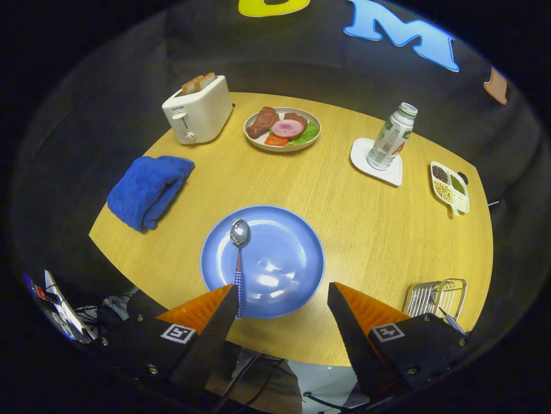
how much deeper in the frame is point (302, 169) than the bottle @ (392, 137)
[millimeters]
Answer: About 111 mm.
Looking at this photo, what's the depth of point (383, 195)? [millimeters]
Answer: About 366 mm.
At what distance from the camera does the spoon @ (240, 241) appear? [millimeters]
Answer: About 306 mm.
